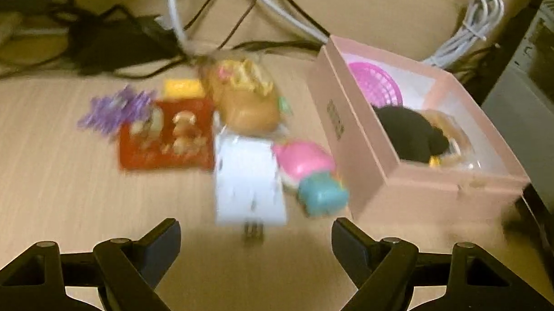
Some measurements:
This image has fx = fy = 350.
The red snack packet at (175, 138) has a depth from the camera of 0.247 meters.
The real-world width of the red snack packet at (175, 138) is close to 0.069 meters.
